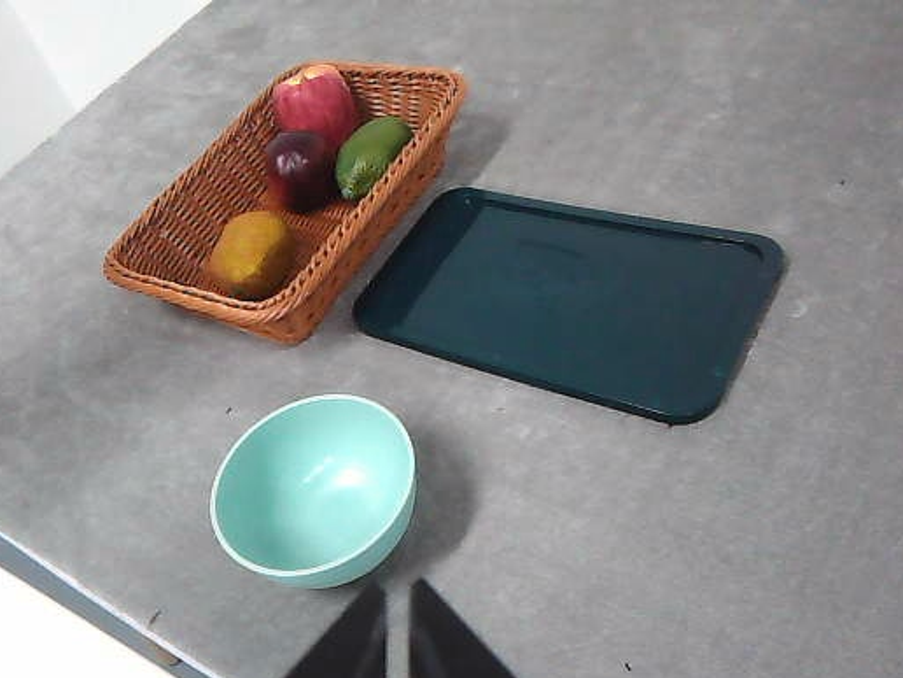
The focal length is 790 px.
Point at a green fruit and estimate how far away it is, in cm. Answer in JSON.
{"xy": [375, 156], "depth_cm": 61.6}
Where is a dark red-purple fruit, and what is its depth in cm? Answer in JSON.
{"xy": [294, 170], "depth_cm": 63.1}
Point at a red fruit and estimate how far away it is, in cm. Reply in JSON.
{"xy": [314, 104], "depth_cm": 66.1}
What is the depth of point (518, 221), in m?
0.608
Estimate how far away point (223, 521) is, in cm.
44.0
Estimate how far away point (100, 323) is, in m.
0.667
